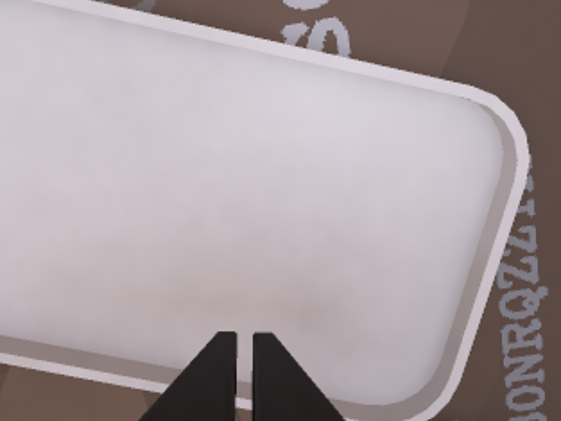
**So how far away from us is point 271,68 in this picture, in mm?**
From the viewpoint of this photo, point 271,68 is 157 mm away.

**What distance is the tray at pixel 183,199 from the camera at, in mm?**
The tray at pixel 183,199 has a depth from the camera of 166 mm.

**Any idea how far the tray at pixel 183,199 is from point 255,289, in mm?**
The real-world distance between the tray at pixel 183,199 and point 255,289 is approximately 33 mm.

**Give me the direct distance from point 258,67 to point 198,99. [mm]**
The estimated distance from point 198,99 to point 258,67 is 18 mm.

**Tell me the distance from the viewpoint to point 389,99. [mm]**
Point 389,99 appears at a camera distance of 161 mm.

